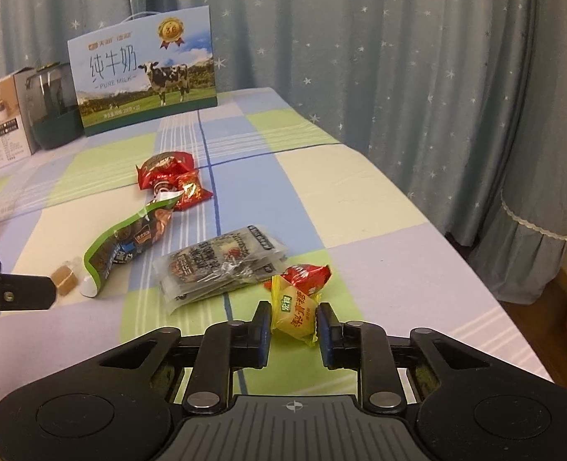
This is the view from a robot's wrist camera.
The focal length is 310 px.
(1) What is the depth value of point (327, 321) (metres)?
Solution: About 0.110 metres.
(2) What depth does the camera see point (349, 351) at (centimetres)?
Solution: 9.1 centimetres.
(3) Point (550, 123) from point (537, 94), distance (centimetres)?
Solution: About 12.0 centimetres apart.
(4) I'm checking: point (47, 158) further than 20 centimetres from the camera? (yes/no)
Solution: Yes.
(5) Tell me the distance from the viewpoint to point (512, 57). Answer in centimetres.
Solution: About 75.0 centimetres.
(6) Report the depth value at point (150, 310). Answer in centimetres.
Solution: Approximately 18.7 centimetres.
